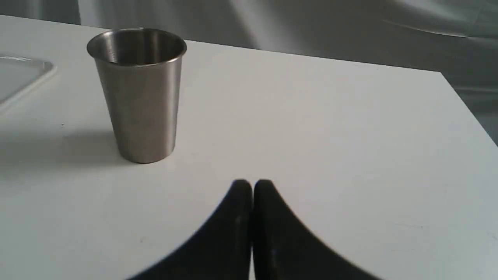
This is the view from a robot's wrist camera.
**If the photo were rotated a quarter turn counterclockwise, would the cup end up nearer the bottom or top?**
bottom

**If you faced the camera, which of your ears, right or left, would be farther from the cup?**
left

